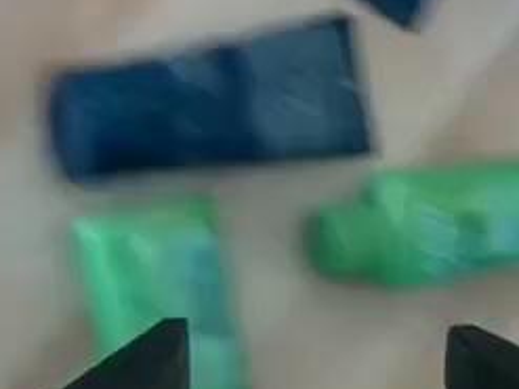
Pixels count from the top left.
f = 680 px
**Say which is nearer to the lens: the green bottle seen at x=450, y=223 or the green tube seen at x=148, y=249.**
The green tube is nearer the lens.

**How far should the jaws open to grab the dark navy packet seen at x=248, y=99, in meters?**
Looks like 0.030 meters.

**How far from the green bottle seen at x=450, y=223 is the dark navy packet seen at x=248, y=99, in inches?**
Roughly 2.8 inches.

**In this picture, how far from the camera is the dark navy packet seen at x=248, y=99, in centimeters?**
It's 17.7 centimeters away.

